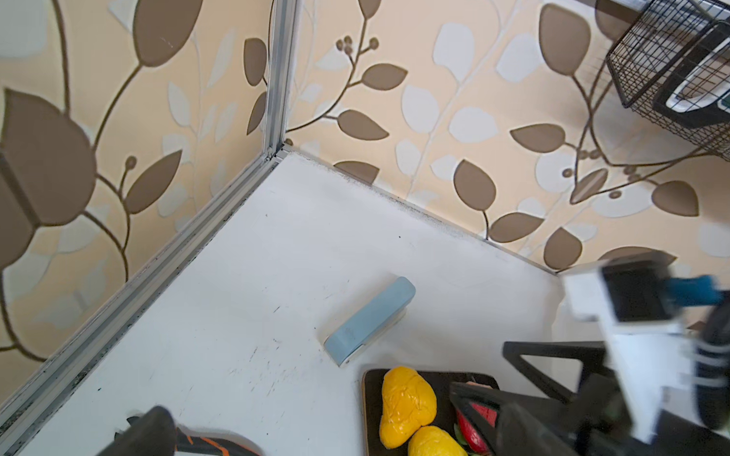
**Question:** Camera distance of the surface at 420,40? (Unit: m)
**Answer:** Somewhere near 0.556 meters.

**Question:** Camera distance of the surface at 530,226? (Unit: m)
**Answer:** Somewhere near 0.695 meters.

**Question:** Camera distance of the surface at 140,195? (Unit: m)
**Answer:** Somewhere near 0.413 meters.

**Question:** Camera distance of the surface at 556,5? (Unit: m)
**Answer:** Somewhere near 0.486 meters.

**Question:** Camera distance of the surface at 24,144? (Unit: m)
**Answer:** Somewhere near 0.256 meters.

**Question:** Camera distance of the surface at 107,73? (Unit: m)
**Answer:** Somewhere near 0.305 meters.

